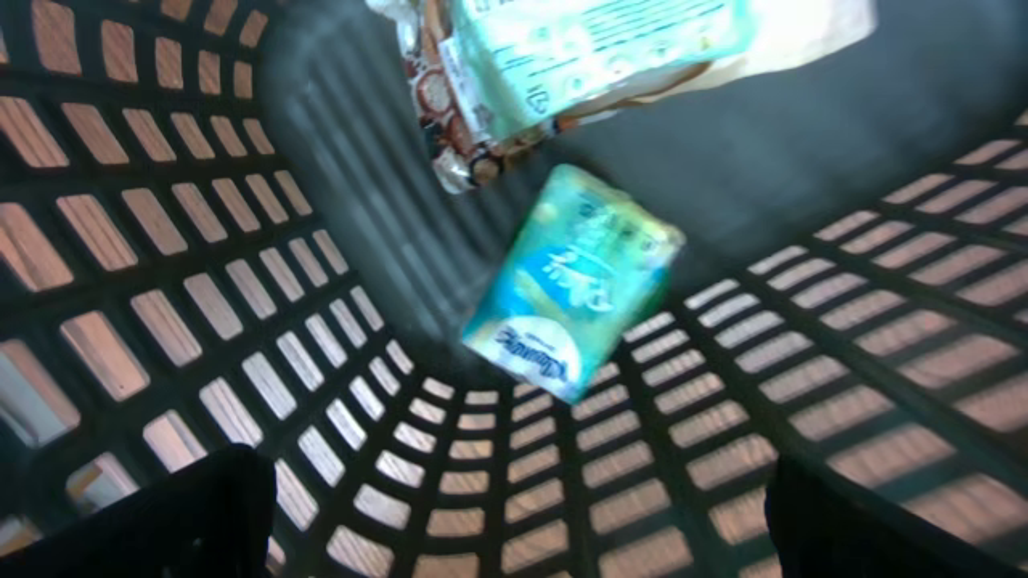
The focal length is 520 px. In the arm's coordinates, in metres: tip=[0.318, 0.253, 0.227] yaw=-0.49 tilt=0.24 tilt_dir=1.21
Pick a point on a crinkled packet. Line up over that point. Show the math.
Crinkled packet: pixel (583, 272)
Spot straight below the gripper: (521, 325)
Error right in the picture ~ 0.022 m
Error up in the picture ~ 0.020 m
Picture right, in the arm's axes = (cos(yaw), sin(yaw)) = (cos(-0.49), sin(-0.49)) = (0.882, -0.471)
Picture up, in the arm's axes = (-sin(yaw), cos(yaw)) = (0.471, 0.882)
Move = error right * picture right + error up * picture up = 0.022 * (0.882, -0.471) + 0.020 * (0.471, 0.882) = (0.029, 0.007) m
Target = tip + move = (0.318, 0.253) + (0.029, 0.007) = (0.347, 0.260) m
Distance to move = sqrt(0.029**2 + 0.007**2) = 0.030 m
Lined up to begin with (within 0.02 m)? 0.030 >= 0.02, so no
